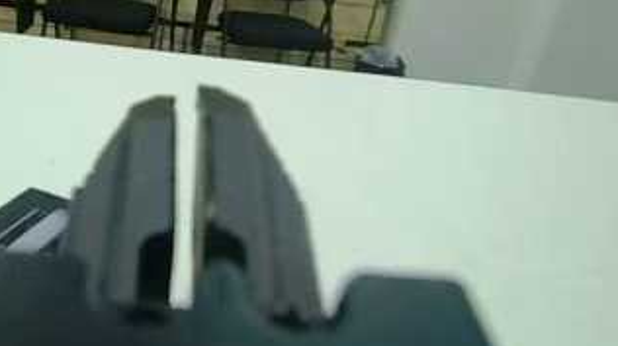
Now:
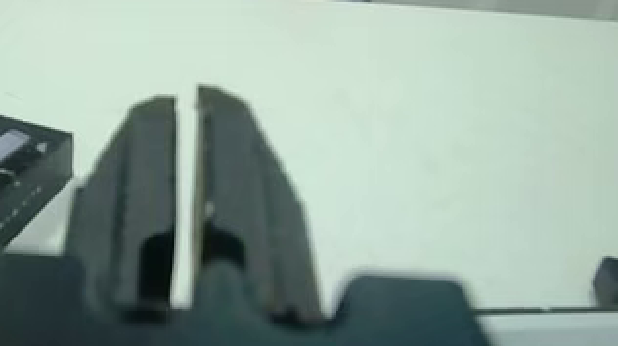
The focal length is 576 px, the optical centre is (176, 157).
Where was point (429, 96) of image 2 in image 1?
[468, 183]
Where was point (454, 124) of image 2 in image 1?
[495, 215]
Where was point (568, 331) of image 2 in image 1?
out of view
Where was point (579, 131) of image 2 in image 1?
out of view
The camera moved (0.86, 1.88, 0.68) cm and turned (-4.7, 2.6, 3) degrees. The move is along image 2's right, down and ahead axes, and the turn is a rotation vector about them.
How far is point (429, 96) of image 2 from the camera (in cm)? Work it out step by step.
Match in image 1: (468, 183)
Lens distortion: small
Without the rotation = (468, 183) rotated by (4.7, -2.6, -3) degrees = (436, 121)
Shift in y = 121 − 96 = 25 px
Pixels from centre = 121 − 157 = -36 px
Depth = (focal length × move down − pixels from centre × move ahead) / shift = (576 × 1.88 − (-36) × 0.68) / 25 = (1082.88 − (-24.48)) / 25 = 1107.36 / 25 = 44.3 cm
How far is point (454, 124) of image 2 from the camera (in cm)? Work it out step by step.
Match in image 1: (495, 215)
Lens distortion: small
Without the rotation = (495, 215) rotated by (4.7, -2.6, -3) degrees = (462, 151)
Shift in y = 151 − 124 = 27 px
Pixels from centre = 151 − 157 = -6 px
Depth = (focal length × move down − pixels from centre × move ahead) / shift = (576 × 1.88 − (-6) × 0.68) / 27 = (1082.88 − (-4.08)) / 27 = 1086.96 / 27 = 40.3 cm
